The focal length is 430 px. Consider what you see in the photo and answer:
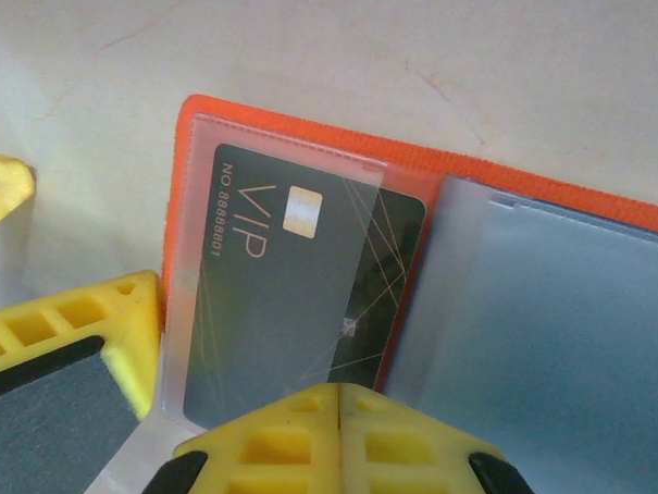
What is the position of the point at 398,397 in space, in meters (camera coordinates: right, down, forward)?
(0.018, 0.038, 0.107)

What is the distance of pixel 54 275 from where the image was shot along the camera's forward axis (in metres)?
0.18

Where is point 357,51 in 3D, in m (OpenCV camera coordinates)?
(0.007, -0.047, 0.103)

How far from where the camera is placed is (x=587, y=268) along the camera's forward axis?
0.08 meters

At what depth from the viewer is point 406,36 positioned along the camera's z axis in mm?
97

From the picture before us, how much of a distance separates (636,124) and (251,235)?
8.9cm

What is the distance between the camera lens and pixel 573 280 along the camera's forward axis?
0.09 m

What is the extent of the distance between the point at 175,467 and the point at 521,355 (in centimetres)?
7.2

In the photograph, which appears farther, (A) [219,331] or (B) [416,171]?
(A) [219,331]

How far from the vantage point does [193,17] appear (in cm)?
12.5

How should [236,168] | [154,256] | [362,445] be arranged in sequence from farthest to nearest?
[154,256]
[236,168]
[362,445]

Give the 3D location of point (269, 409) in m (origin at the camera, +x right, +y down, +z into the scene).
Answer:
(-0.011, 0.030, 0.078)

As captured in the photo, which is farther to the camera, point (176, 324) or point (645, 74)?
point (176, 324)

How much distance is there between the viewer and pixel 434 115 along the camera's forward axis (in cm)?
9.7

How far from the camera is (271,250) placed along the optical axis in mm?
113

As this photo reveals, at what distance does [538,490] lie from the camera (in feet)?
0.31

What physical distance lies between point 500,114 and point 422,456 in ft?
0.23

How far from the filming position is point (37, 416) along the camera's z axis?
0.09m

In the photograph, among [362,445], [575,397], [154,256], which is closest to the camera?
[362,445]

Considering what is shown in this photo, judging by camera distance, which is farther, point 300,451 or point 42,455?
point 42,455

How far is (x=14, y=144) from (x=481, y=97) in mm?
188

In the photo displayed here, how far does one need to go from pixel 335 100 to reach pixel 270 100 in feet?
0.07

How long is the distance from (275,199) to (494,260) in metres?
0.06
